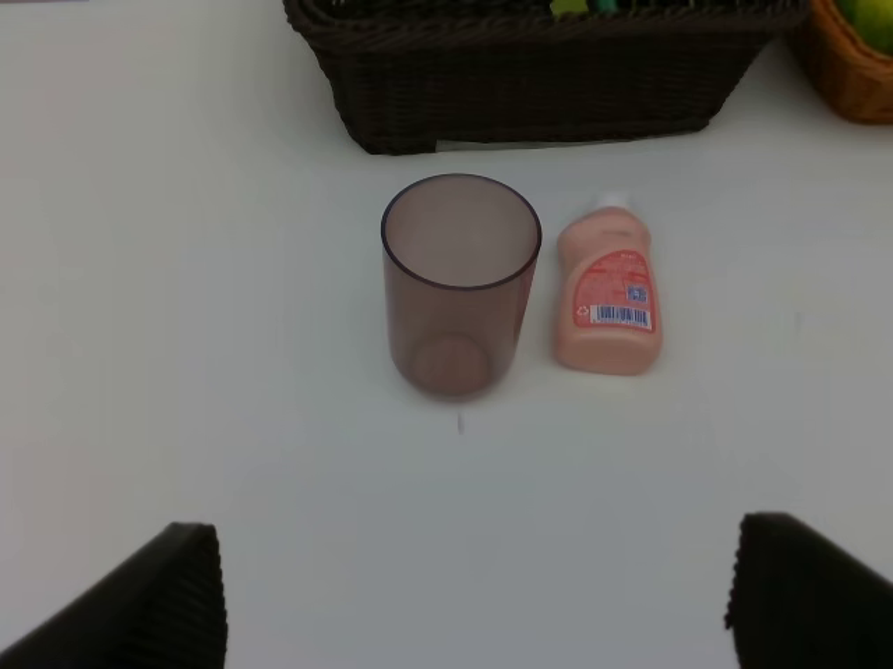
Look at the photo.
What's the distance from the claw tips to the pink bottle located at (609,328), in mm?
303 mm away.
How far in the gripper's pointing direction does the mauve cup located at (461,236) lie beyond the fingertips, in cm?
Looks like 26.3 cm.
